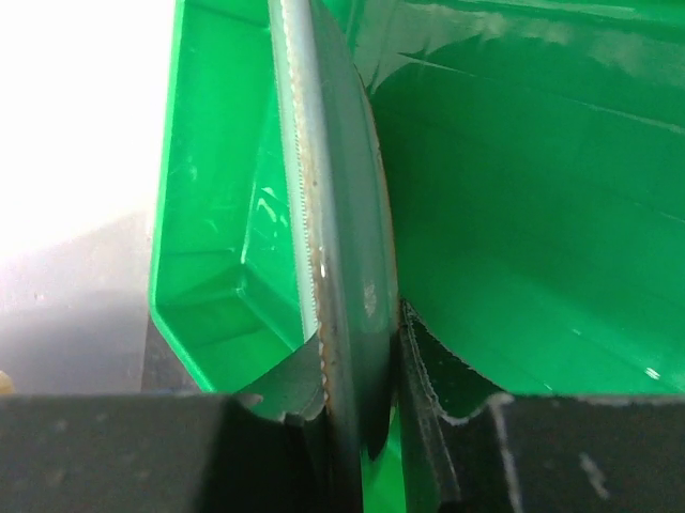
To center the gripper on the green tray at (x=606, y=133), go left or right?
=> right
In gripper-forward terms, how far away is the green tray from the tips? In centimeters, please. No need to be exact. Leave out the unit.
=> 5
